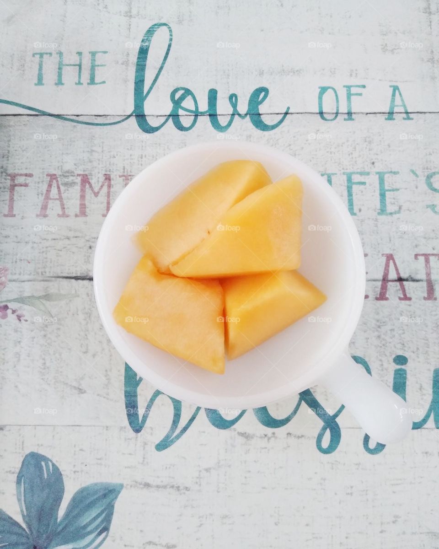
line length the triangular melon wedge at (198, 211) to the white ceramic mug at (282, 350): 8.0 centimeters
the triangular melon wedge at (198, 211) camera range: 36.6 centimeters
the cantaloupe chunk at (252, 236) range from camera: 35.5 centimeters
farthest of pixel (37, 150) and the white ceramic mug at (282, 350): pixel (37, 150)
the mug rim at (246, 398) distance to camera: 37.2 centimeters
